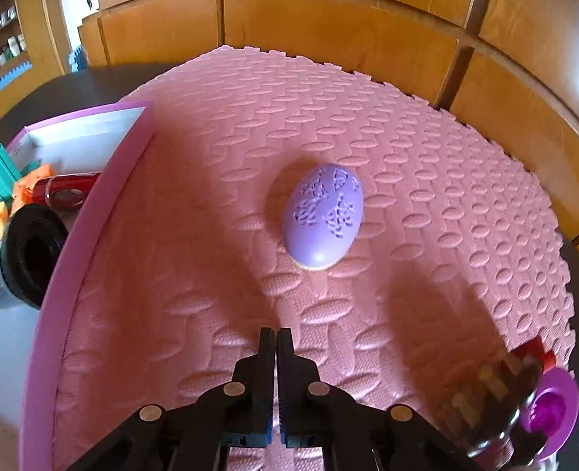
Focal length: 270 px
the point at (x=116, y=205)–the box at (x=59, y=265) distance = 0.073 m
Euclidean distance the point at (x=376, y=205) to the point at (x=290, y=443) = 0.162 m
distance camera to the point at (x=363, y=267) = 0.154 m
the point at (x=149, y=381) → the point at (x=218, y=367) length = 0.036 m
